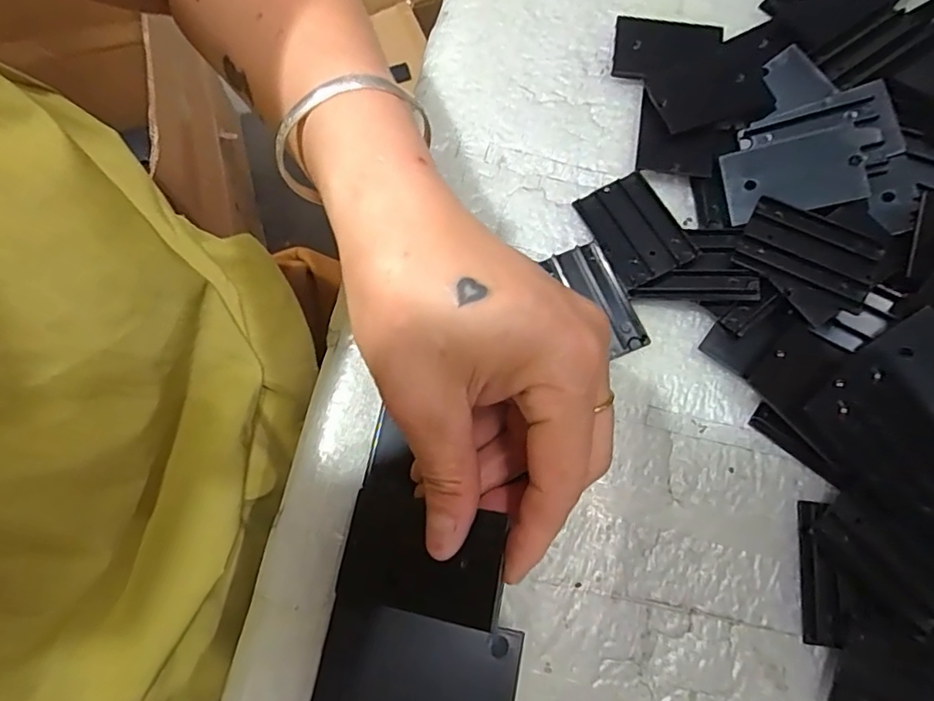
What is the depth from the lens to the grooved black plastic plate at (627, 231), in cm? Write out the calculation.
Edge pixels: (606, 184), (664, 276)
Physical size parallel to the image plane ≈ 5.0 cm
Apparent size = √((664 - 606)² + (276 - 184)²) = 109 px
Focal length ≈ 560 px
Distance from the camera = focal length · physical size / apparent size = 560 · 5.0 / 109 = 25.7 cm
